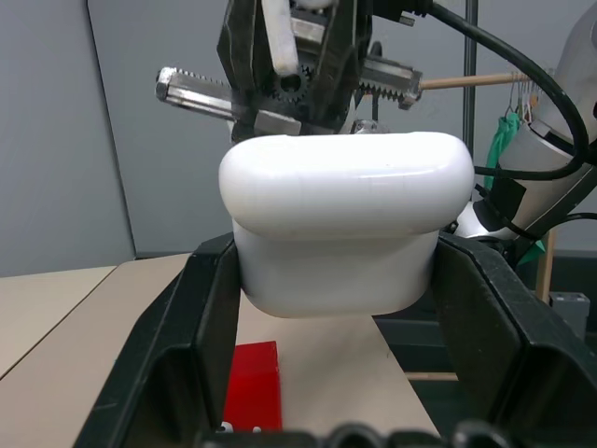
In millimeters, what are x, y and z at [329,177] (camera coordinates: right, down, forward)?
(6, -9, 70)

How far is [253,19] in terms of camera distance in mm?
111

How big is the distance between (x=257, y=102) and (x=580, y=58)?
248mm

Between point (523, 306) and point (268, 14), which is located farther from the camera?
point (268, 14)

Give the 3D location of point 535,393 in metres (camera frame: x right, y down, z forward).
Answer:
(0.040, 0.028, 0.060)

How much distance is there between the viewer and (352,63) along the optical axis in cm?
12.4

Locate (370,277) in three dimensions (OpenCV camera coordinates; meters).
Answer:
(0.018, 0.013, 0.089)

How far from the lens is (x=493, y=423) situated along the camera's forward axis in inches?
2.59

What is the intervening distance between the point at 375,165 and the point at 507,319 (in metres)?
0.036

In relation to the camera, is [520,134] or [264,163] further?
[520,134]

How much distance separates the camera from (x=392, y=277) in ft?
0.291

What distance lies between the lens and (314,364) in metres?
0.325

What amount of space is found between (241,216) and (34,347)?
45.1 cm

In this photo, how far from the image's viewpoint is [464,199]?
73 millimetres

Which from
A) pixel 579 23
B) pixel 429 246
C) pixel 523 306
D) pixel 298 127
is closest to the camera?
pixel 523 306

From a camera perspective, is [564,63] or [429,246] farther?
[564,63]

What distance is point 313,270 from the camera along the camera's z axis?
0.288 feet

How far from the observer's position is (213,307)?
0.067 metres

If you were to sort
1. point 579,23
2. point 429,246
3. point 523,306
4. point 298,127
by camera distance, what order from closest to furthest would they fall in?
point 523,306 → point 429,246 → point 298,127 → point 579,23

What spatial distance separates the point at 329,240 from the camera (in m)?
0.084

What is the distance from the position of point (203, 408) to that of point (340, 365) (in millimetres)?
276

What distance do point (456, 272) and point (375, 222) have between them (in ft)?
0.077

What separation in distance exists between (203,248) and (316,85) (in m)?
0.075
